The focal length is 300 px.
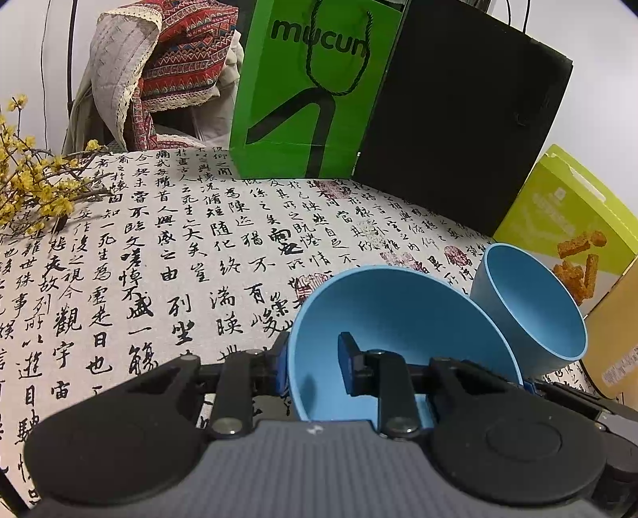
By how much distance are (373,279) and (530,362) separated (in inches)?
6.21

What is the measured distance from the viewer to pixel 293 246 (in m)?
0.301

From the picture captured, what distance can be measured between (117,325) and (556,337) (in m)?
0.422

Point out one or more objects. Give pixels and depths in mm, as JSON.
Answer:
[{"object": "calligraphy tablecloth", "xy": [159, 258], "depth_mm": 244}]

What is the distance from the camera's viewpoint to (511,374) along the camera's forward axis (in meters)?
0.144

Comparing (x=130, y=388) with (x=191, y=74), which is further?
(x=191, y=74)

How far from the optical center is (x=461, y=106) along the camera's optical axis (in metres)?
0.340

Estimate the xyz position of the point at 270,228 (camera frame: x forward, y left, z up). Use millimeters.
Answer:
(315, 52, 33)

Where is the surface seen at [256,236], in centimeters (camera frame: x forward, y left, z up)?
(29.9, 6.3, 2.3)

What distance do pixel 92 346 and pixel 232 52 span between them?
892mm

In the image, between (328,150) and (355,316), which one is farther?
(328,150)

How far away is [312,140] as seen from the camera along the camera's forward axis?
1.246ft

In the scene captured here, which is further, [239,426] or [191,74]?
[191,74]

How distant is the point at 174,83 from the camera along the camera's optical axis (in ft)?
2.151

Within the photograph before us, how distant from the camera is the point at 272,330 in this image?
0.730 ft

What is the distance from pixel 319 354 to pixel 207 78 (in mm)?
826

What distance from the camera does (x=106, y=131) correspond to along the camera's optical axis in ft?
2.426

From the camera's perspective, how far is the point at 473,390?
0.082 m
